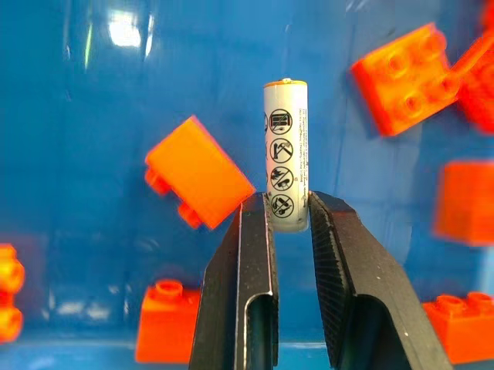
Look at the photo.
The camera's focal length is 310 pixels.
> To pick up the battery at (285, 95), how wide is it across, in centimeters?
1.3 centimeters
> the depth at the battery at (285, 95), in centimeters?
9.4 centimeters
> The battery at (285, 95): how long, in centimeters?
4.9 centimeters
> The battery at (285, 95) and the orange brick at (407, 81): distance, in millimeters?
67 millimeters
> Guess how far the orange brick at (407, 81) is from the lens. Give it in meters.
0.128 meters
